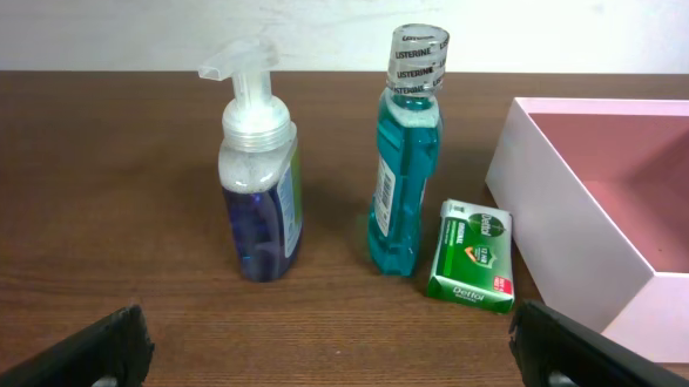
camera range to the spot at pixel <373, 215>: 29.1 cm.
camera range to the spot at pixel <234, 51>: 20.2 cm.
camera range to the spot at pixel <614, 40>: 58.4 cm.
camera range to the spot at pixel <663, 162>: 37.3 cm.
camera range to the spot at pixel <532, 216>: 30.3 cm.
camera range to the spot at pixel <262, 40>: 56.4 cm.
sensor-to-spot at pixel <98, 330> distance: 7.7 cm.
